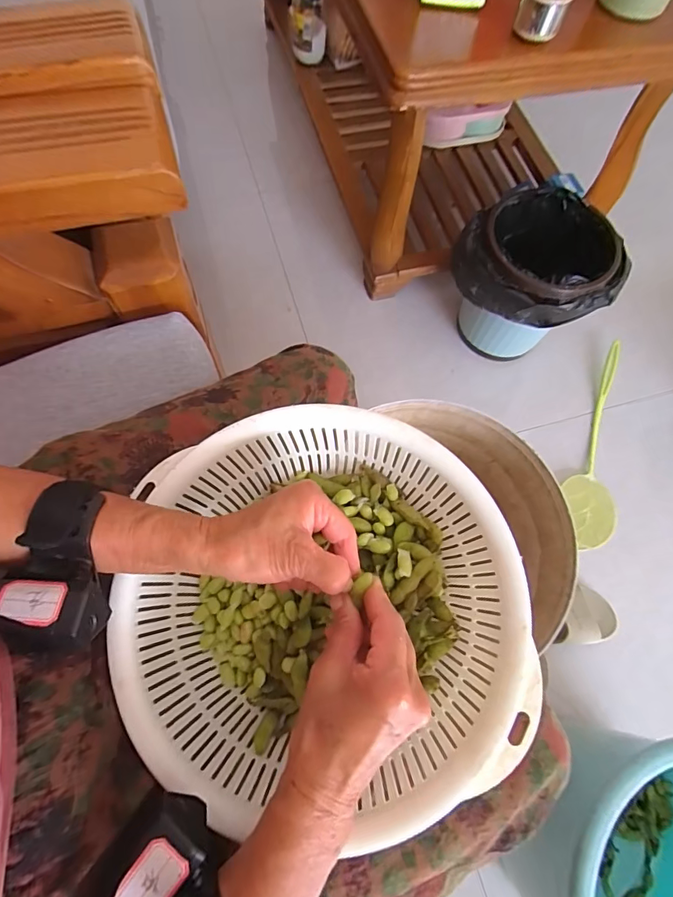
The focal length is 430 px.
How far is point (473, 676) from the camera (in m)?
0.263
